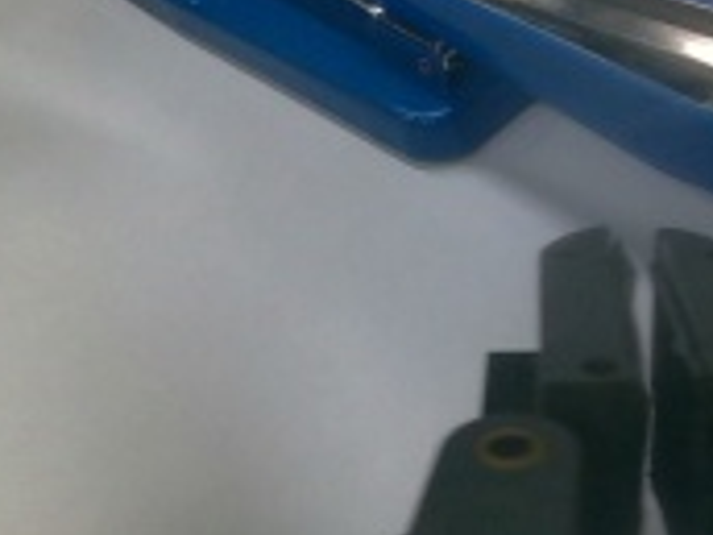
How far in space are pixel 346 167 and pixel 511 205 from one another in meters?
0.036

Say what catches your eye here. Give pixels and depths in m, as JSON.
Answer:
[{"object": "stapler", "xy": [549, 43], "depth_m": 0.141}]

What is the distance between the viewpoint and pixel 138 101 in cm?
21.1

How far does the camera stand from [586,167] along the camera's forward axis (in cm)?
16.4

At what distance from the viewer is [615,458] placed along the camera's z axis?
0.229 ft

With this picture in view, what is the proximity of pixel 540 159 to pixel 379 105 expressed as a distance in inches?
1.29

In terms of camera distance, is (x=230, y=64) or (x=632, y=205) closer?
(x=632, y=205)

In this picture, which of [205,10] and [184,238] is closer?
[184,238]

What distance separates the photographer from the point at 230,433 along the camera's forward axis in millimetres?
150

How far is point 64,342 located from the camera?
6.75 inches

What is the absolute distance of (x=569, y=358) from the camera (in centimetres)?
7.4

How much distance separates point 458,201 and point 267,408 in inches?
1.98

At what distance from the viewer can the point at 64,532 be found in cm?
14.7

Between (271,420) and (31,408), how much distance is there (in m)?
0.042

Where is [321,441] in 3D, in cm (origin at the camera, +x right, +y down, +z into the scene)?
(-0.5, 2.7, 14.4)

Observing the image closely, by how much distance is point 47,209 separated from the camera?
195mm

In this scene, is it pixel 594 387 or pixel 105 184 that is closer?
pixel 594 387

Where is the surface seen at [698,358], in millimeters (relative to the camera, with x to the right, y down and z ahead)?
(28, 8, 71)
